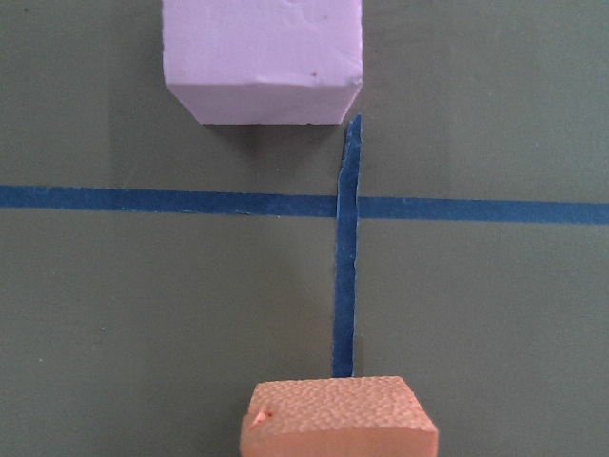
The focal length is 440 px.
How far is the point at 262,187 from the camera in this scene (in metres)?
0.199

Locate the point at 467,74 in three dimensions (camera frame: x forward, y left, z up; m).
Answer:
(0.202, -0.075, 0.071)

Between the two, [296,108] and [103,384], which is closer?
[296,108]

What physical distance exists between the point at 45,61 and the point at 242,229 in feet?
0.372

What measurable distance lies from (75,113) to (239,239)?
90 millimetres

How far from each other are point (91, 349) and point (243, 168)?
0.345ft

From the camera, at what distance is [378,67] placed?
0.657ft

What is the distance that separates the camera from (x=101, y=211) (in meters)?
0.196

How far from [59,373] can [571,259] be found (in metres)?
0.240

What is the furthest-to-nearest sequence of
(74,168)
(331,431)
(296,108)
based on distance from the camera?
(74,168) > (296,108) > (331,431)

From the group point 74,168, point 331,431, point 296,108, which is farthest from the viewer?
point 74,168

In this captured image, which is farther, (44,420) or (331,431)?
(44,420)

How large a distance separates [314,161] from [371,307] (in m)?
0.072

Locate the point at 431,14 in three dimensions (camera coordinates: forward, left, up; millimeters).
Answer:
(201, -58, 98)

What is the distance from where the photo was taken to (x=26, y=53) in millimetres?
192

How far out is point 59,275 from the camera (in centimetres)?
19.5

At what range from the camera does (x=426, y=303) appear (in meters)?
0.204

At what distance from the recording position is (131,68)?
19.5cm

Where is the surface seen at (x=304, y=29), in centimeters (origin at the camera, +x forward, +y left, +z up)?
(13.9, 0.0, 6.3)

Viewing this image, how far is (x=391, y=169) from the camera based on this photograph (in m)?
0.202

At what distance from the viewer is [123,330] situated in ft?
0.647

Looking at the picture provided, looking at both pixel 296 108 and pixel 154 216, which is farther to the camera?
pixel 154 216

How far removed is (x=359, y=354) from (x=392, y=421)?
0.075 metres
